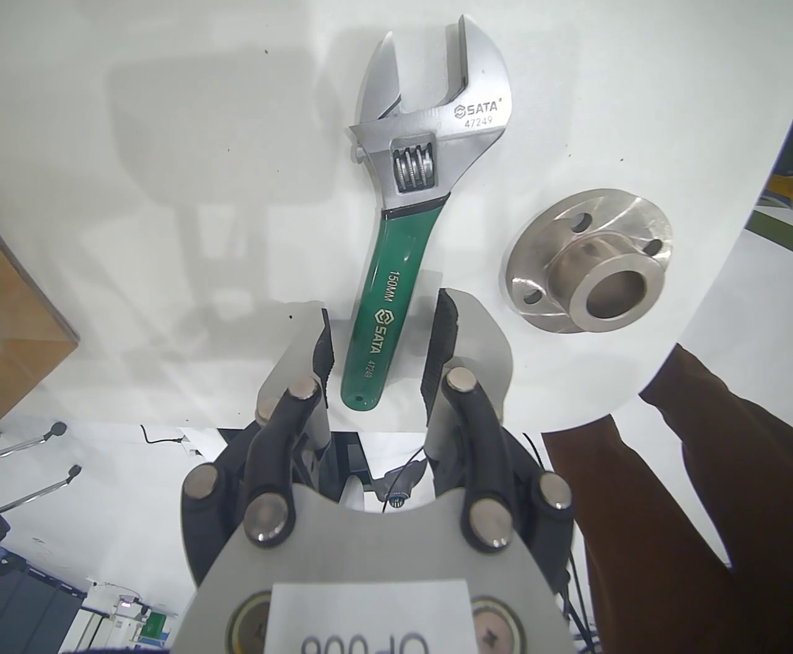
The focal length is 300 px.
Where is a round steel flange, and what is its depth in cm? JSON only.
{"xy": [627, 213], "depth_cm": 9.0}
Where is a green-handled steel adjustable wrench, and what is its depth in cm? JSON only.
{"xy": [407, 217], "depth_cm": 9.6}
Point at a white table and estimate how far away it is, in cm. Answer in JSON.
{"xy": [184, 184], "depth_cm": 10.2}
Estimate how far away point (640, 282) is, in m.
0.088
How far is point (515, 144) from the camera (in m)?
0.088
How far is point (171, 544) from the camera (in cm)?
202.1
